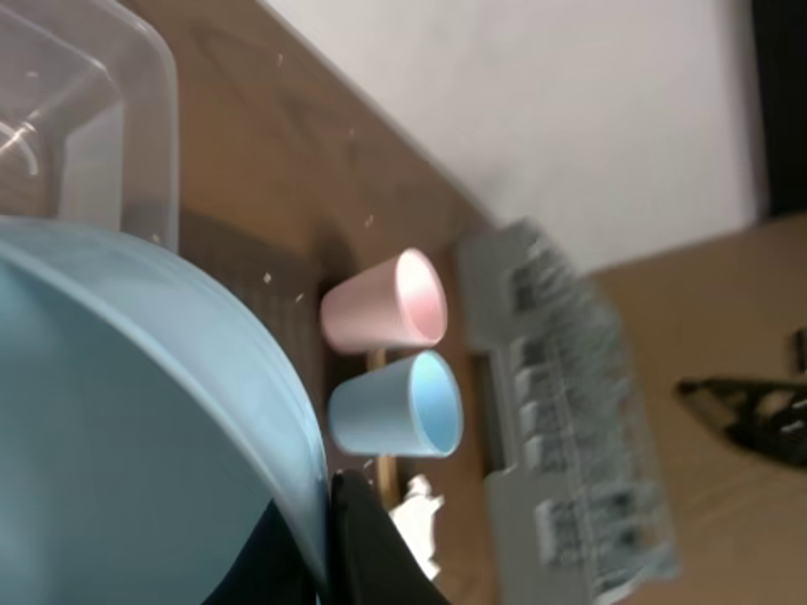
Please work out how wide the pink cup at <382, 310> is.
6.6 cm
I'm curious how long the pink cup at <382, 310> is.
10.5 cm
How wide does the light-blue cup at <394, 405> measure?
6.6 cm
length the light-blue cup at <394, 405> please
10.2 cm
